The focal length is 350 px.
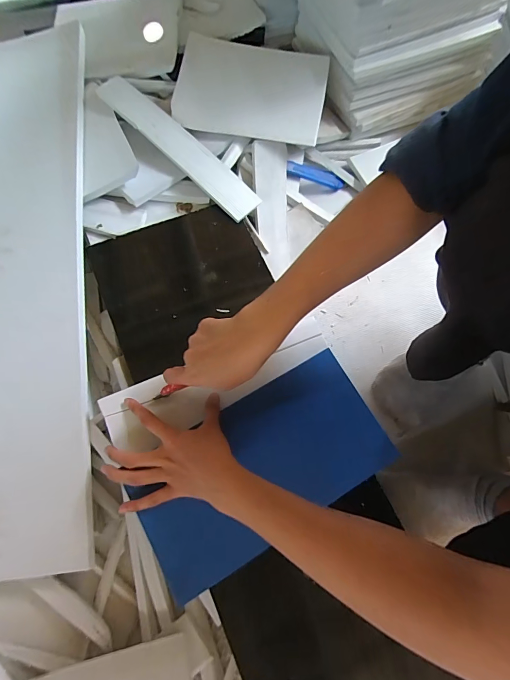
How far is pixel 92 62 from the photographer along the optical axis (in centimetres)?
57.6

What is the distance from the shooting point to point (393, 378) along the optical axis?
0.516 metres

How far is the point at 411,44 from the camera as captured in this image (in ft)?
1.771

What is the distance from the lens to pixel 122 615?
415mm

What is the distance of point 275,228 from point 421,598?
0.473m

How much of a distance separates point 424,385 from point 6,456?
1.814ft

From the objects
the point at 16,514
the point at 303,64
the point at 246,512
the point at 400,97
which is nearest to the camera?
the point at 246,512

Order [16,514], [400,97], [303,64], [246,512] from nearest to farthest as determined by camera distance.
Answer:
[246,512]
[16,514]
[303,64]
[400,97]

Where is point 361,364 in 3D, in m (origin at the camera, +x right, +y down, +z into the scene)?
(0.163, 0.038, 0.543)

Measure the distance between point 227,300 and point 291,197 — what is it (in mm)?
217

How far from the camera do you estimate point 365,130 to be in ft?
2.076

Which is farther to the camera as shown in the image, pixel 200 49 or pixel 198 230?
pixel 200 49

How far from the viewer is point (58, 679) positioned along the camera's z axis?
0.376 m

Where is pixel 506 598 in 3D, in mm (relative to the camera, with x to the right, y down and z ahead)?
(132, 136, 187)

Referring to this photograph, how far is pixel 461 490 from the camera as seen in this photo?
1.430 feet

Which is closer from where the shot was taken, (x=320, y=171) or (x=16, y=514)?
(x=16, y=514)

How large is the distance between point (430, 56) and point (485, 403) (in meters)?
0.557

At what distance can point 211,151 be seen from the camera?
0.535 metres

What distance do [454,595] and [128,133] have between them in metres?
0.636

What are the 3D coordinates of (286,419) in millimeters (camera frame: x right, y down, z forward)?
(37, 95, 420)

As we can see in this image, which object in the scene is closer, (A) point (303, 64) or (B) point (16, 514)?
(B) point (16, 514)

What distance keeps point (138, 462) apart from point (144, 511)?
0.169 ft

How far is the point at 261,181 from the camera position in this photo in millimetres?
540
